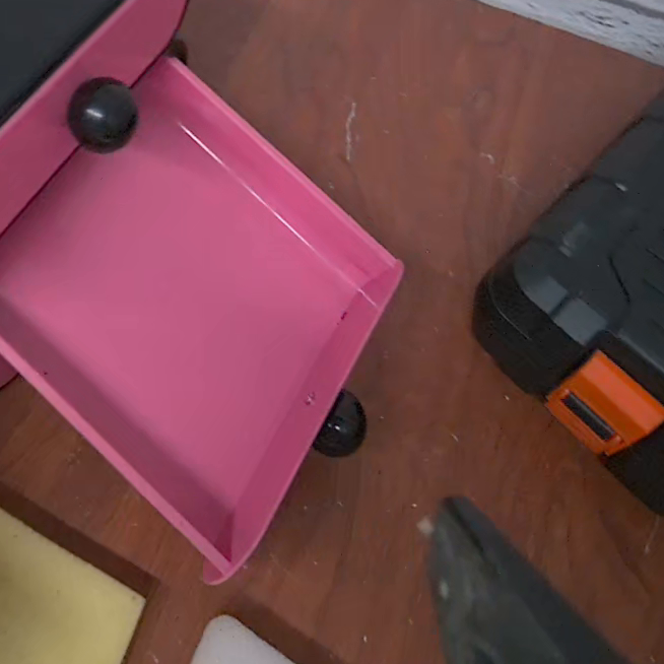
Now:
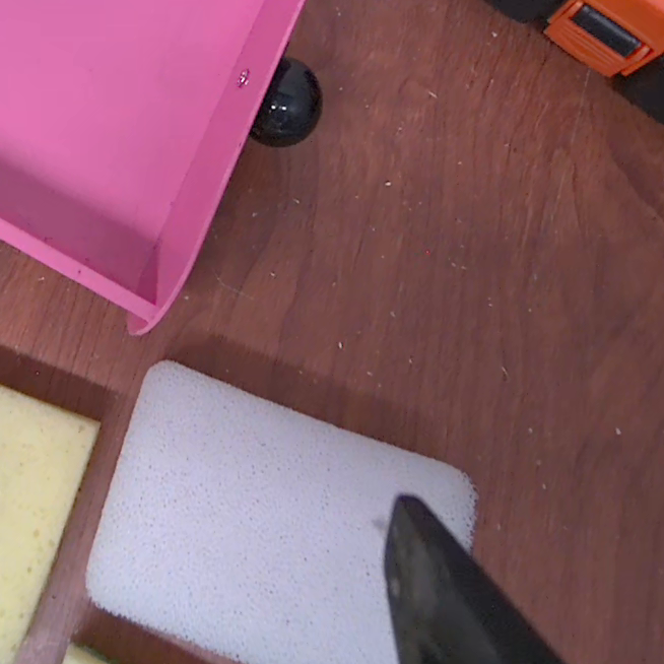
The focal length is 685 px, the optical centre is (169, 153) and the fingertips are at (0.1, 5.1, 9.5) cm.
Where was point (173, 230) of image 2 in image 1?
[245, 507]
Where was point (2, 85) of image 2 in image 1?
[141, 371]
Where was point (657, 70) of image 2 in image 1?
[629, 457]
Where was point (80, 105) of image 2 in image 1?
[192, 397]
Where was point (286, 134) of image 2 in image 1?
[337, 448]
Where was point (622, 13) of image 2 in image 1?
[598, 406]
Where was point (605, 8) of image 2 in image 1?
[585, 399]
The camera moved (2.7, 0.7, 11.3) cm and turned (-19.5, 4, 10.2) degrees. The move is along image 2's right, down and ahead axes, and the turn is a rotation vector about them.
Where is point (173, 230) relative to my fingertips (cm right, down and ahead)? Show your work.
Same point in image 1: (245, 507)
Lens distortion: small
Without the rotation = (245, 507) rotated by (19.5, -4, -10.2) degrees = (227, 234)
Disparity in x = 227 − 173 = 54 px
Pixels from centre = 227 − 169 = 58 px
Depth = (focal length × move right − pixels from centre × move ahead) / disparity = (685 × 2.7 − 58 × 11.3) / 54 = (1849.5 − 655.4) / 54 = 1194.1 / 54 = 22.1 cm
Right of the camera ≈ 0.1 cm
Down from the camera ≈ 2.3 cm
From the fingertips = (right, down, depth) − fingertips = (0.1, 2.3, 22.1) − (0.1, 5.1, 9.5) = (0.0, -2.8, 12.6) cm
Between the fingers? no
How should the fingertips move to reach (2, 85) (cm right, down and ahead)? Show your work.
Same point in image 1: (141, 371)
Lens distortion: small
Without the rotation = (141, 371) rotated by (19.5, -4, -10.2) degrees = (112, 138)
Disparity in x = 112 − 2 = 110 px
Pixels from centre = 112 − 169 = -57 px
Depth = (focal length × move right − pixels from centre × move ahead) / disparity = (685 × 2.7 − (-57) × 11.3) / 110 = (1849.5 − (-644.1)) / 110 = 2493.6 / 110 = 22.7 cm
Right of the camera = (x − centre x) × depth / focal length = (2 − 169) × 22.7 / 685 = -5.5 cm
Down from the camera = (y − centre y) × depth / focal length = (85 − 153) × 22.7 / 685 = -2.3 cm
From the fingertips = (right, down, depth) − fingertips = (-5.5, -2.3, 22.7) − (0.1, 5.1, 9.5) = (-5.6, -7.4, 13.2) cm
Between the fingers? no
